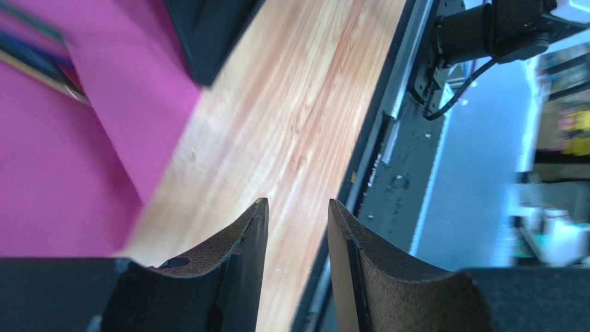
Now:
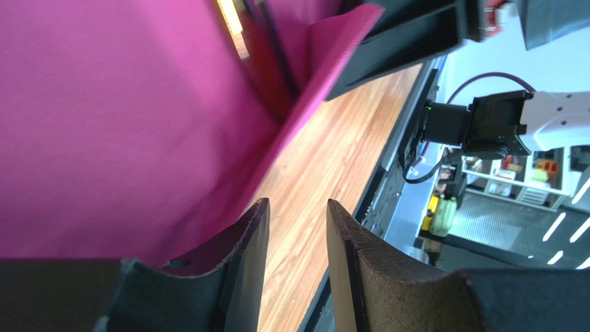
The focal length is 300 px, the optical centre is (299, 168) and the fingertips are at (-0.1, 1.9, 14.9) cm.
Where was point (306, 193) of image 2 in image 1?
[242, 175]
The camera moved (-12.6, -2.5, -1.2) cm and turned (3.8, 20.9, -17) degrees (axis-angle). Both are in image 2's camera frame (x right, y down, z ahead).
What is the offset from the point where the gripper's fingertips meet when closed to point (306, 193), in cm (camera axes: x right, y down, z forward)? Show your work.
In image 1: (242, 175)
Lens distortion: small
With the camera's turn undone = (242, 175) rotated by (-3.8, -20.9, 17) degrees = (113, 160)
Disparity in x = 113 - 306 = -193 px
Pixels from centre = 113 - 299 = -186 px
Depth = (focal length × move right - pixels from centre × move ahead) / disparity = (300 × (-12.6) - (-186) × (-1.2)) / (-193) = (-3780 - 223.2) / (-193) = -4003.2 / (-193) = 20.7 cm
Right of the camera = (x - centre x) × depth / focal length = (306 - 299) × 20.7 / 300 = 0.5 cm
Down from the camera = (y - centre y) × depth / focal length = (193 - 168) × 20.7 / 300 = 1.7 cm
From the fingertips = (right, down, depth) - fingertips = (0.5, 1.7, 20.7) - (-0.1, 1.9, 14.9) = (0.6, -0.2, 5.8) cm
Between the fingers? no
